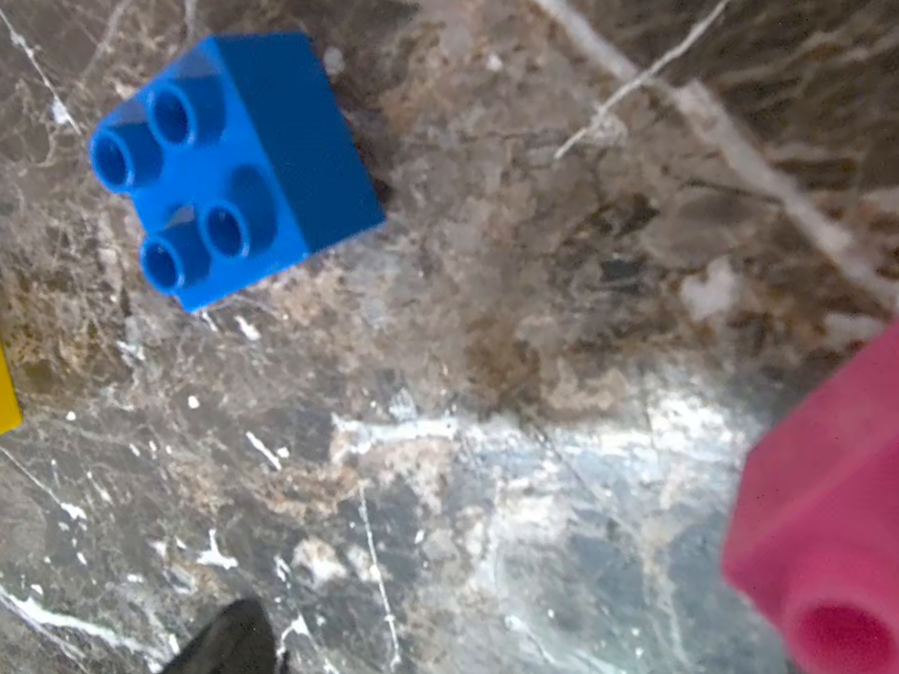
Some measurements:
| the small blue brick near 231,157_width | 3.6 centimeters |
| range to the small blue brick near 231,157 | 9.3 centimeters |
